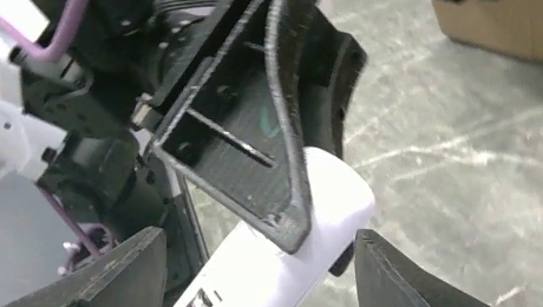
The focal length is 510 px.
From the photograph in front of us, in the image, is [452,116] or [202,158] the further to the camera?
[452,116]

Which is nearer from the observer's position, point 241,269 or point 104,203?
point 241,269

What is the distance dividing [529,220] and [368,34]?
0.300m

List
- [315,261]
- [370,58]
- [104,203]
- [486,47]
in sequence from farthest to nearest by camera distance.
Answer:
[370,58], [486,47], [104,203], [315,261]

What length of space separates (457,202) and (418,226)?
0.037 metres

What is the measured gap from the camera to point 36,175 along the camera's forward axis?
440mm

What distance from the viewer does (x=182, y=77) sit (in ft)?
0.761

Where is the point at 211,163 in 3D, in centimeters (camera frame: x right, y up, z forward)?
(-2.5, -0.4, 21.7)

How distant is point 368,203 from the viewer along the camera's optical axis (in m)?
0.188

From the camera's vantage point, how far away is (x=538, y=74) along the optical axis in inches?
18.27

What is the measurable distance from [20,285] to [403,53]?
505 millimetres

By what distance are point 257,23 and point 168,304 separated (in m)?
0.330

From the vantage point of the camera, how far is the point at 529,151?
0.421 m

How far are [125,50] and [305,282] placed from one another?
18.0 cm

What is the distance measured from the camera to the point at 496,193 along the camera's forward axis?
41.1 centimetres

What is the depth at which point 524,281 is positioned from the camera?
359 mm

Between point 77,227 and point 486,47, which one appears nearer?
point 77,227

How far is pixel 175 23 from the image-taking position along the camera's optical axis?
0.923ft

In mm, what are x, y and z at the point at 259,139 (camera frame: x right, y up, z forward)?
(-5, 5, 207)

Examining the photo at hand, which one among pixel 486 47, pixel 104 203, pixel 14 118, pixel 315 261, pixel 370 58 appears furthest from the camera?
pixel 370 58

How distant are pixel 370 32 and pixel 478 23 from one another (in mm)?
148

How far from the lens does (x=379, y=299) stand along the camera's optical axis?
10.7cm

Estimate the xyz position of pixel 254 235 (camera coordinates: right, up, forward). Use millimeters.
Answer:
(-7, -32, 201)
